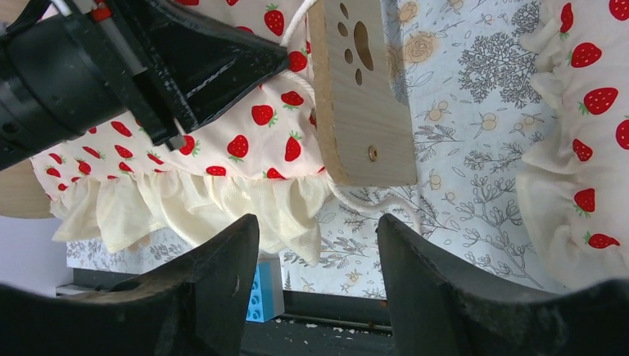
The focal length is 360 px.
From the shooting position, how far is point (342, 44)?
23.3 centimetres

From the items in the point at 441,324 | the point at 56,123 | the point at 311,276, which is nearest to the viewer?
the point at 441,324

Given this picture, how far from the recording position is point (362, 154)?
9.46 inches

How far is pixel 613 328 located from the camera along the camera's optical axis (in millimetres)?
33

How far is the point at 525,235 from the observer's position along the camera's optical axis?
0.284m

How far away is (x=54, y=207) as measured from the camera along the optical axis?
1.543ft

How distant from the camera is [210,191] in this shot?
28.6cm

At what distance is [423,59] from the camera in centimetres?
33.3

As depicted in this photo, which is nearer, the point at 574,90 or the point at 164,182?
the point at 574,90

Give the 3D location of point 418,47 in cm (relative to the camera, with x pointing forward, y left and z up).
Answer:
(33.5, -10.0, 12.4)

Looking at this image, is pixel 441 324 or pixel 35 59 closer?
pixel 441 324

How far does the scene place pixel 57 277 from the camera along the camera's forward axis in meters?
0.773

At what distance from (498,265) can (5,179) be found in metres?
0.585

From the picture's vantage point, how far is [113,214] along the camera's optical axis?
1.179 feet

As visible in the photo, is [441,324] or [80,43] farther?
[80,43]

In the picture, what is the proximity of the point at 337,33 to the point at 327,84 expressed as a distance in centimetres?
4.1

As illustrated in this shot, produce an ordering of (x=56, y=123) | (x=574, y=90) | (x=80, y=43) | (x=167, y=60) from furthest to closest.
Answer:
1. (x=574, y=90)
2. (x=167, y=60)
3. (x=56, y=123)
4. (x=80, y=43)

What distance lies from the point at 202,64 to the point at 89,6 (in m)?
0.069

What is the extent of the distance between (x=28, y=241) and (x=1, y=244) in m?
0.042

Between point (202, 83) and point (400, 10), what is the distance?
228 millimetres

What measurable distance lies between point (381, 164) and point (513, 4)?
180mm

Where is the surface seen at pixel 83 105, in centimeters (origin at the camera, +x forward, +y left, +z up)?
(17.9, 11.7, 3.7)

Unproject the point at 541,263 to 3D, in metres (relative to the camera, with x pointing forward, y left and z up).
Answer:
(0.278, -0.182, -0.069)
